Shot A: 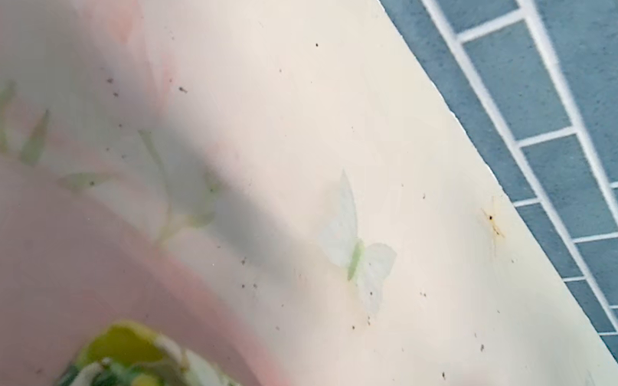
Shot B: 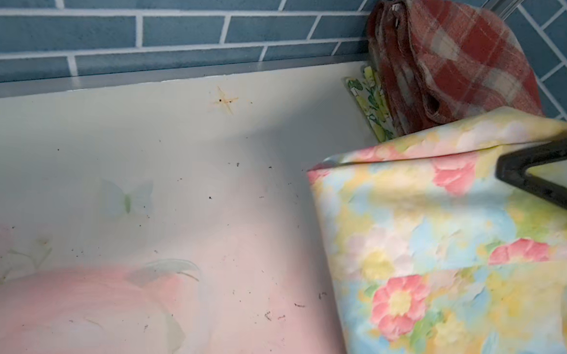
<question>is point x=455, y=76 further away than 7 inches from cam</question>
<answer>Yes</answer>
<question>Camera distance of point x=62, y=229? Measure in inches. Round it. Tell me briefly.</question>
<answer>Depth: 9 inches.</answer>
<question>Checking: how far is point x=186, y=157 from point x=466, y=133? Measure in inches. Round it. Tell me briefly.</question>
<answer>Around 9 inches.</answer>
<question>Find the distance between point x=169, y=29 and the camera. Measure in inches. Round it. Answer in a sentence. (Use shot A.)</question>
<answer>I'd say 5 inches.</answer>
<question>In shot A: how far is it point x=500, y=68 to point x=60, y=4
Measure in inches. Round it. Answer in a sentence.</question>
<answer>The distance is about 9 inches.</answer>
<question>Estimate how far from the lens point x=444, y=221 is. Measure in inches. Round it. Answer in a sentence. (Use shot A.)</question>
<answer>The depth is 9 inches.</answer>
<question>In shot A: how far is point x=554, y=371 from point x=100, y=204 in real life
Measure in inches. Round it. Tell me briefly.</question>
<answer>Looks like 13 inches.</answer>
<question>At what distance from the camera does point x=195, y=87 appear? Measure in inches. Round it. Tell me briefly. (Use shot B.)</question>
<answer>Approximately 14 inches.</answer>
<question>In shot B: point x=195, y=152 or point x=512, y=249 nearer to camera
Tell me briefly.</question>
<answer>Point x=512, y=249, I think.</answer>
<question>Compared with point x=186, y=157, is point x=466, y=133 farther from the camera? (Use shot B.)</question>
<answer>No</answer>
